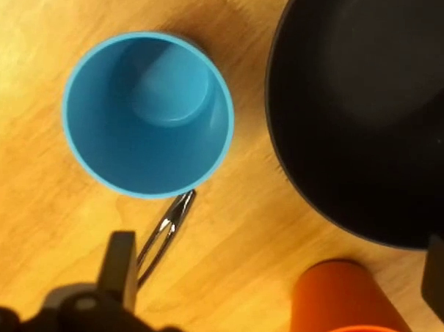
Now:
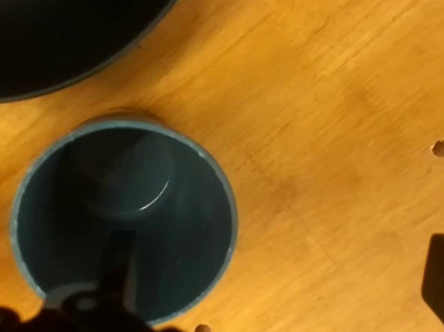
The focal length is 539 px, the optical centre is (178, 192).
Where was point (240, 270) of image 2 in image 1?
out of view
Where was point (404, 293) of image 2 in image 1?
out of view
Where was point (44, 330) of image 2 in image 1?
on the gripper
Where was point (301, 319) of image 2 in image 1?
out of view
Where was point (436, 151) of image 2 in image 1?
out of view
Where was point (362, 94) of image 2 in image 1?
out of view
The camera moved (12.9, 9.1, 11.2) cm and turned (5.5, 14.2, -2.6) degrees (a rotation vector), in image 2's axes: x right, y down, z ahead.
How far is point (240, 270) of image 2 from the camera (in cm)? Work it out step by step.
Match in image 1: out of view, so can't triangulate
Estimated depth ≈ 28.7 cm
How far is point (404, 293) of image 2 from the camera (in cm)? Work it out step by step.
Match in image 1: out of view, so can't triangulate
Estimated depth ≈ 30.3 cm
